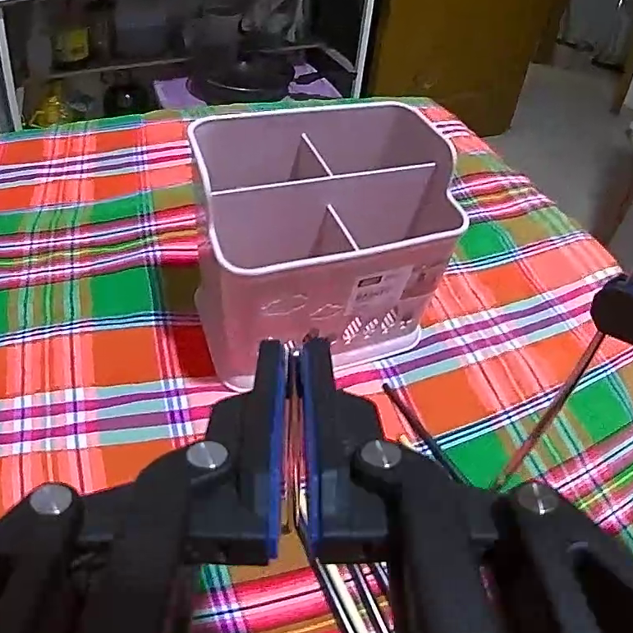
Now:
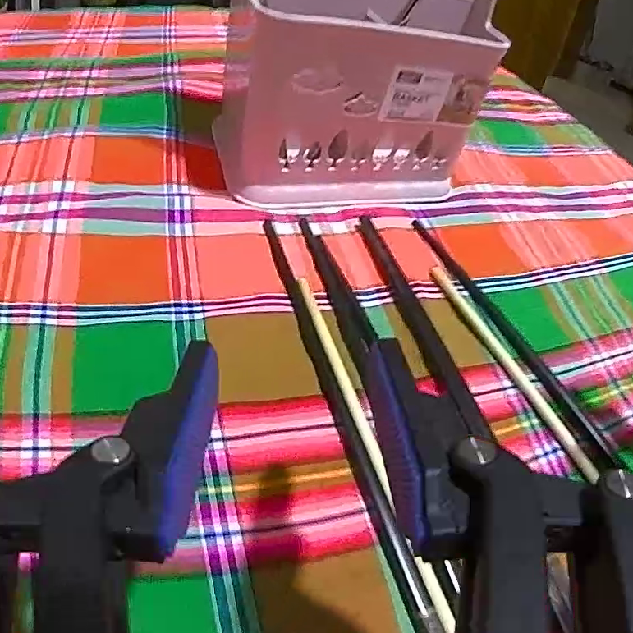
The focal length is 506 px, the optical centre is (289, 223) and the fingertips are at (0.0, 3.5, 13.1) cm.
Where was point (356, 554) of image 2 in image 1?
out of view
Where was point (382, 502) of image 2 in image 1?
out of view
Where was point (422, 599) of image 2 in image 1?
out of view
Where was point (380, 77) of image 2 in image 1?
[342, 289]
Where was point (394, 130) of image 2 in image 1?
[360, 316]
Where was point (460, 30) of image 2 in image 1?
[419, 207]
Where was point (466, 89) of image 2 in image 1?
[427, 271]
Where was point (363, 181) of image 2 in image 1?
[337, 353]
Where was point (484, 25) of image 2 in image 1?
[446, 194]
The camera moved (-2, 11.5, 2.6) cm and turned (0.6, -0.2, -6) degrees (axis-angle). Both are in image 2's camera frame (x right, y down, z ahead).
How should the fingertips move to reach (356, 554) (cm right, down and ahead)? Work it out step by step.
In image 1: out of view, so can't triangulate
Estimated depth ≈ 14.4 cm
Right of the camera ≈ 2.3 cm
Down from the camera ≈ 11.3 cm
From the fingertips = (right, down, depth) - fingertips = (2.3, 11.3, 14.4) - (0.0, 3.5, 13.1) = (2.3, 7.8, 1.3) cm
Is that point where the fingertips would close? no
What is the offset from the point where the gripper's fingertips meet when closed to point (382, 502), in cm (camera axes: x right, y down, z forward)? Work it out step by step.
In image 1: out of view, so can't triangulate
Estimated depth ≈ 15.9 cm
Right of the camera ≈ 3.3 cm
Down from the camera ≈ 10.0 cm
From the fingertips = (right, down, depth) - fingertips = (3.3, 10.0, 15.9) - (0.0, 3.5, 13.1) = (3.3, 6.5, 2.8) cm
Is that point where the fingertips would close? no
